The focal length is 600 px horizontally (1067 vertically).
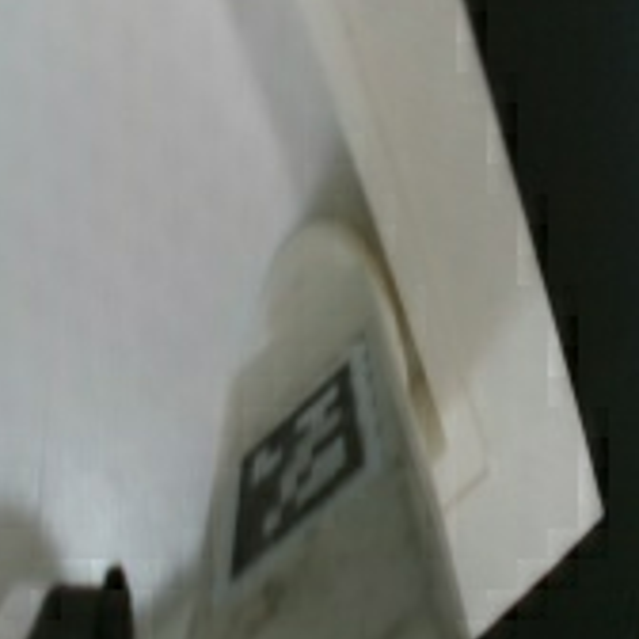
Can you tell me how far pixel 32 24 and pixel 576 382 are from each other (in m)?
0.143

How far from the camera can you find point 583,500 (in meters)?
0.135

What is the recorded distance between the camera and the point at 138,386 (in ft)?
0.505

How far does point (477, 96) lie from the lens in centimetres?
11.8

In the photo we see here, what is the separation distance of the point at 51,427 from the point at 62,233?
1.15 inches

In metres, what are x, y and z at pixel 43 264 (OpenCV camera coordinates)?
(-0.066, -0.007, 0.148)

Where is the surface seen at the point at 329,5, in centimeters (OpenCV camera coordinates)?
(0.2, -3.4, 11.4)

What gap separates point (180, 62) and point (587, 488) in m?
0.108

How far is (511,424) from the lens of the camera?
5.15 inches

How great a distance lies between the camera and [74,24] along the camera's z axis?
0.138 meters

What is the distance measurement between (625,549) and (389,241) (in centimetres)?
9.8

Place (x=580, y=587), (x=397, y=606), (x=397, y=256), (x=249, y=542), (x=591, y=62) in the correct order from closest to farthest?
1. (x=397, y=606)
2. (x=249, y=542)
3. (x=397, y=256)
4. (x=591, y=62)
5. (x=580, y=587)

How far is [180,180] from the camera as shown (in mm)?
145

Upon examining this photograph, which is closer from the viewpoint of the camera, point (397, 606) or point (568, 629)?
point (397, 606)

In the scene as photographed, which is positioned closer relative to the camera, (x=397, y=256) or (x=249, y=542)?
(x=249, y=542)

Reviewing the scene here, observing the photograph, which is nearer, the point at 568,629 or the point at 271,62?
the point at 271,62

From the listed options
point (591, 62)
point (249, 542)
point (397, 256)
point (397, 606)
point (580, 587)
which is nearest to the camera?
point (397, 606)

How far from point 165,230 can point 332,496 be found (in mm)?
83

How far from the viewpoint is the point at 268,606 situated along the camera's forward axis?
7.2 centimetres

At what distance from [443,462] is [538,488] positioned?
2.2cm

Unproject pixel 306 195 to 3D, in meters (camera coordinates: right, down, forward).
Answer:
(-0.003, -0.017, 0.146)

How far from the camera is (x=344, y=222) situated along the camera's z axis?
0.485 ft

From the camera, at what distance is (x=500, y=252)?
0.124 m
